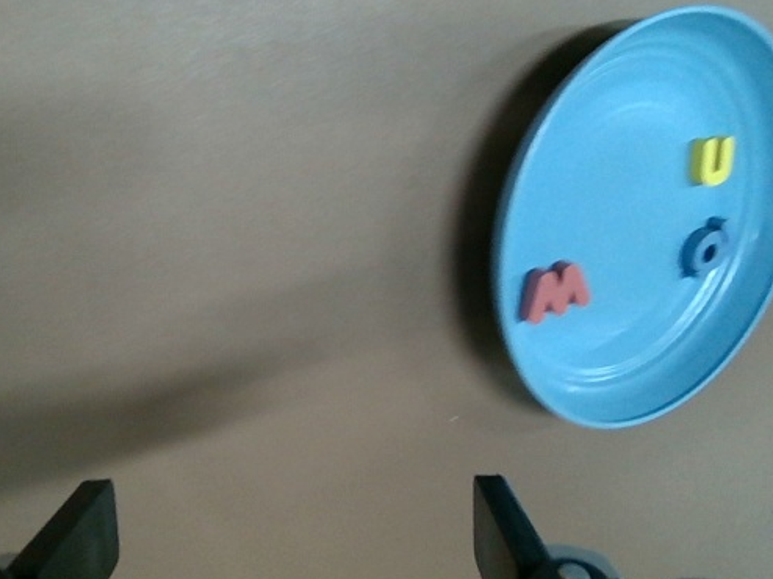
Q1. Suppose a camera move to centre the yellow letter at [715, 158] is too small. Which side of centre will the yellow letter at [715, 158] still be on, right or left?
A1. right

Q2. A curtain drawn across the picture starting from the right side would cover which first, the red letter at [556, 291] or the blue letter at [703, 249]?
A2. the blue letter

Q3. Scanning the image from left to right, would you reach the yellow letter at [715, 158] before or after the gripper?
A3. after

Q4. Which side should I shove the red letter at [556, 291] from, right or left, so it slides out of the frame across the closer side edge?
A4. left

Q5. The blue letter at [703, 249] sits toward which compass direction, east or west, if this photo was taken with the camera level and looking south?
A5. west

